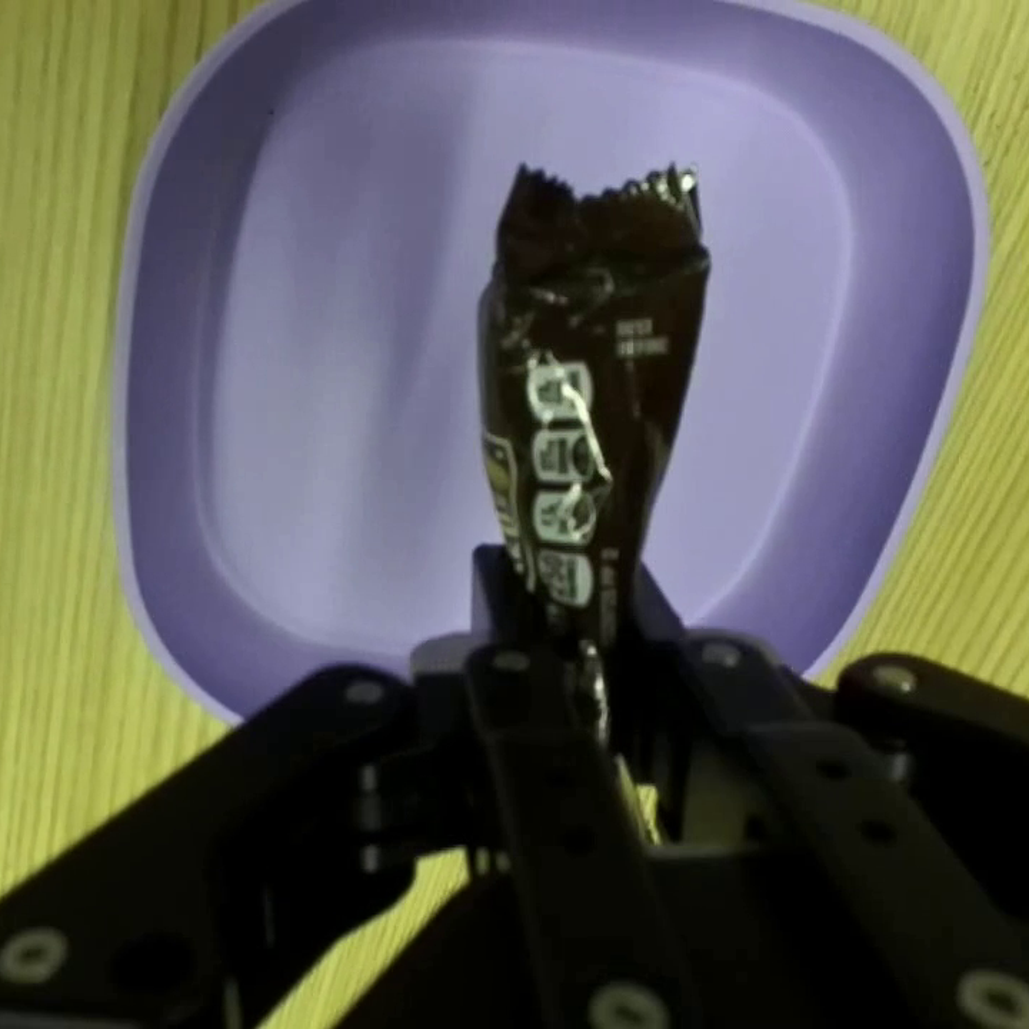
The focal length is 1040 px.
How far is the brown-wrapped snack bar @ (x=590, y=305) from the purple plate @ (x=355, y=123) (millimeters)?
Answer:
118 millimeters
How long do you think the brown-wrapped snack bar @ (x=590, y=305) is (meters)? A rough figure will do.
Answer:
0.05 meters
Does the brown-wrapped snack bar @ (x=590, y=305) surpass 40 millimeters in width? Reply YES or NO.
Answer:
NO
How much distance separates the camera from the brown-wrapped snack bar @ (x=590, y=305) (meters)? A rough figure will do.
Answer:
0.13 meters
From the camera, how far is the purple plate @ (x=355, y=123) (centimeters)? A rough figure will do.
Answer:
23 centimeters
